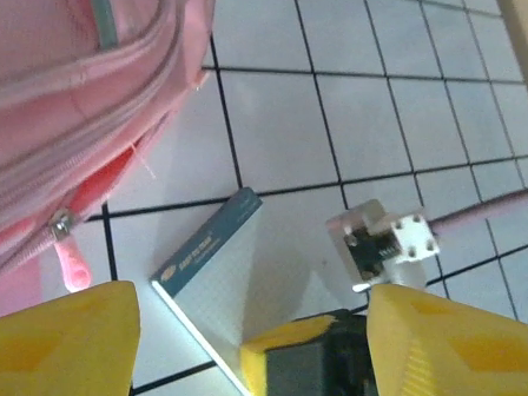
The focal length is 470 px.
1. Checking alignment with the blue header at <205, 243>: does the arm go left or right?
Left.
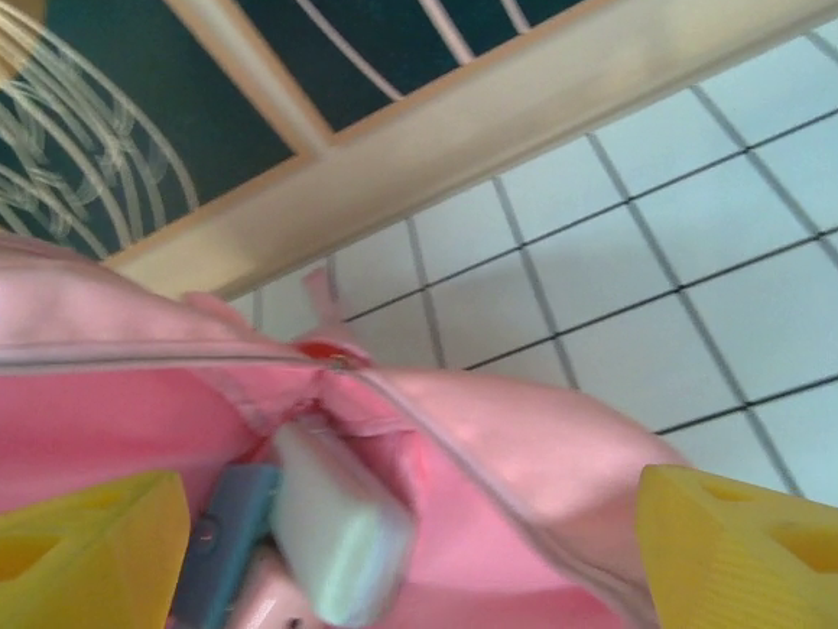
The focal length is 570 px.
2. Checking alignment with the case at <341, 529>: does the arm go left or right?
Left.
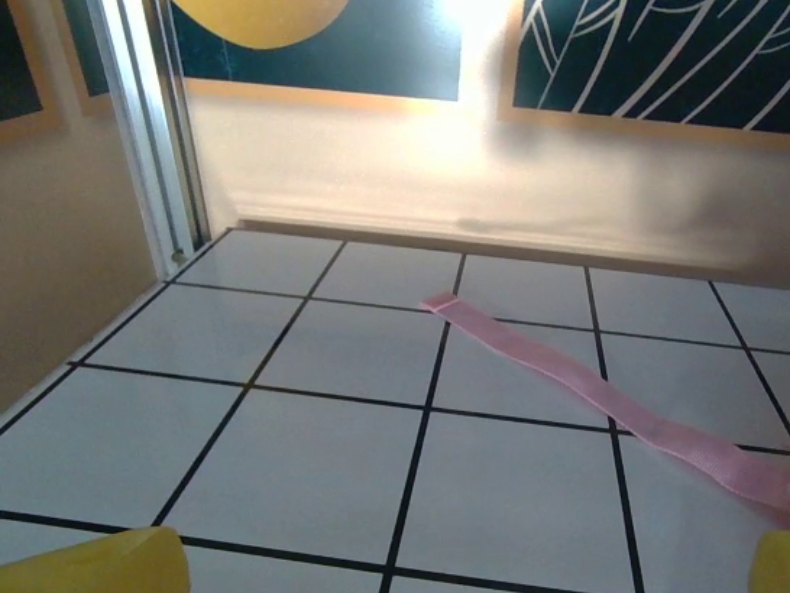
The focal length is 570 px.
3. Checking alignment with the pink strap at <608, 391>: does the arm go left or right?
Right.
